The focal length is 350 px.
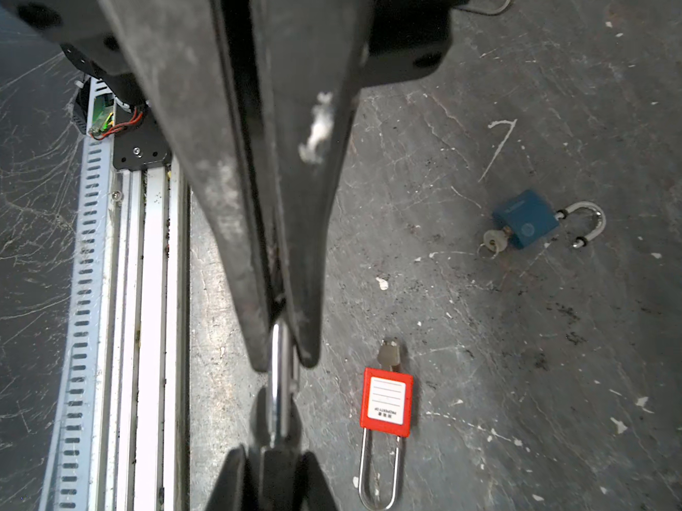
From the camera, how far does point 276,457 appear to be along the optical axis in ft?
0.242

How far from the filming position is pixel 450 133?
0.376 m

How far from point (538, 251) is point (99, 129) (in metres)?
0.484

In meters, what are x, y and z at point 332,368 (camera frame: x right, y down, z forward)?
(-0.011, 0.097, 0.319)

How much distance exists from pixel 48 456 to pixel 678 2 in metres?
0.729

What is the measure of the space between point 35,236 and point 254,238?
1.447 feet

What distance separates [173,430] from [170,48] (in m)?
0.337

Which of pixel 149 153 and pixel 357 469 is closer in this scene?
pixel 357 469

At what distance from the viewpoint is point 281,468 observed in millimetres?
74

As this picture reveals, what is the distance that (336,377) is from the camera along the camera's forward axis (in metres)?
0.317

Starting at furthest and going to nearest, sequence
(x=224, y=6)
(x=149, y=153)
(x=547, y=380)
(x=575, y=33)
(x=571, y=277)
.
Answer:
1. (x=575, y=33)
2. (x=149, y=153)
3. (x=571, y=277)
4. (x=547, y=380)
5. (x=224, y=6)

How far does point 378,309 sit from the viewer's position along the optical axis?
0.332m

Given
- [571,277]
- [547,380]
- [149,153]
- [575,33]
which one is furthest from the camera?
[575,33]

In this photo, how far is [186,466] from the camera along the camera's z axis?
301 mm

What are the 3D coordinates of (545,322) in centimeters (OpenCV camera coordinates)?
(16.4, 5.3, 33.0)

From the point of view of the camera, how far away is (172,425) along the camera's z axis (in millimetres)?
304

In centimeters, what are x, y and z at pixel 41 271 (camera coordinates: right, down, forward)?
(-34.1, 1.6, 33.9)

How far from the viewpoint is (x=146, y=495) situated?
288mm

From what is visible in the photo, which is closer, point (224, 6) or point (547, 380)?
point (224, 6)

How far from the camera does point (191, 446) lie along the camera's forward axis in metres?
0.301

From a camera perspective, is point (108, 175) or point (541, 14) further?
point (541, 14)

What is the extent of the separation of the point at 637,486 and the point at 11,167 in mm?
687
